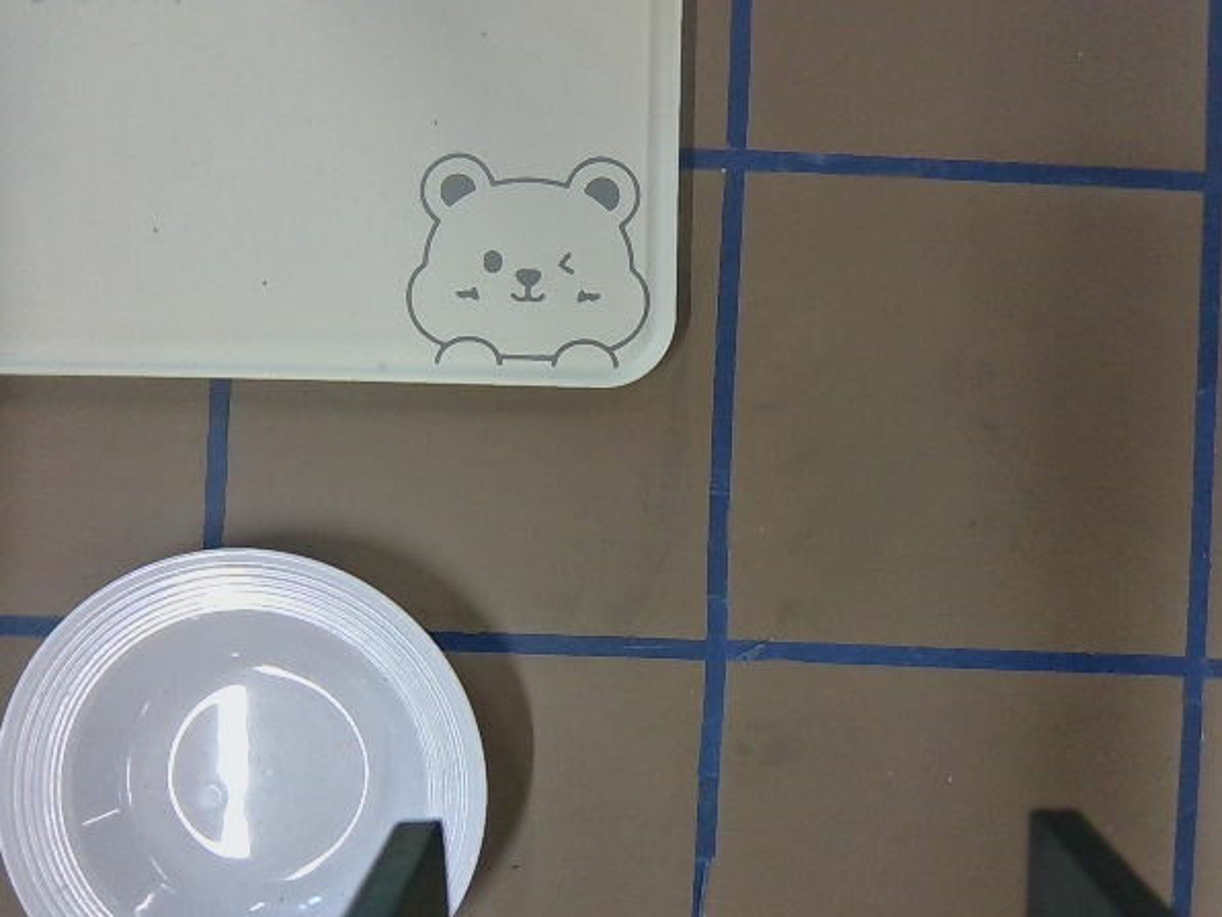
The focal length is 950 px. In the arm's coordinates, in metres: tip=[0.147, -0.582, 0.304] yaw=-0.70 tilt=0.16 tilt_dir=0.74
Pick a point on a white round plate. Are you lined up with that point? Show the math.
White round plate: pixel (220, 737)
Where the gripper would land: (675, 642)
Offset right in the image ~ -0.221 m
Offset up in the image ~ -0.039 m
Image right, in the arm's axes = (cos(yaw), sin(yaw)) = (cos(-0.70), sin(-0.70)) = (0.765, -0.644)
Image up, in the arm's axes = (-sin(yaw), cos(yaw)) = (0.644, 0.765)
Move = offset right * image right + offset up * image up = -0.221 * (0.765, -0.644) + (-0.039) * (0.644, 0.765) = (-0.194, 0.112) m
Goal = tip + move = (0.147, -0.582) + (-0.194, 0.112) = (-0.047, -0.470) m
Length of the move = sqrt((-0.194)**2 + 0.112**2) = 0.224 m
Lined up (within 0.02 m)? 0.224 >= 0.02, so no
